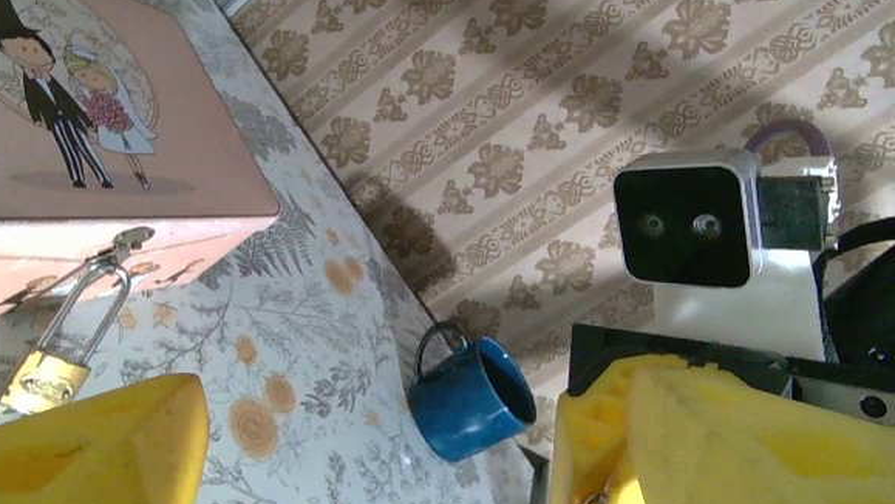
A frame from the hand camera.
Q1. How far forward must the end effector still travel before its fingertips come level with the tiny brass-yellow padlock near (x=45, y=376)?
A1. 0.133 meters

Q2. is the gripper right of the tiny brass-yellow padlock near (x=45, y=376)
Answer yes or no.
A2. yes

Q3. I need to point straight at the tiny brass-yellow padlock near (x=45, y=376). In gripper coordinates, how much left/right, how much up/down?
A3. 0.165 meters left and 0.125 meters down

